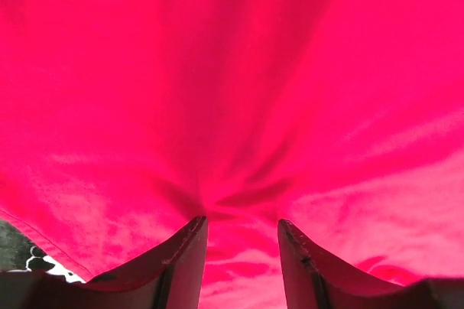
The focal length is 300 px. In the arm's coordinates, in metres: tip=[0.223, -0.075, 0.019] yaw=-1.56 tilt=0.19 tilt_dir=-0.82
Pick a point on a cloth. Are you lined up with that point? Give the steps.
Cloth: pixel (244, 92)
Spot straight below the gripper: (239, 211)
Error right in the picture: about 0.003 m
Error up in the picture: about 0.065 m
Picture right, in the arm's axes = (cos(yaw), sin(yaw)) = (cos(-1.56), sin(-1.56)) = (0.011, -1.000)
Picture up, in the arm's axes = (-sin(yaw), cos(yaw)) = (1.000, 0.011)
Move = error right * picture right + error up * picture up = 0.003 * (0.011, -1.000) + 0.065 * (1.000, 0.011) = (0.065, -0.002) m
Target = tip + move = (0.223, -0.075) + (0.065, -0.002) = (0.288, -0.077) m
Length of the move = sqrt(0.065^2 + (-0.002)^2) = 0.065 m
Lined up (within 0.02 m)? 0.065 >= 0.02, so no
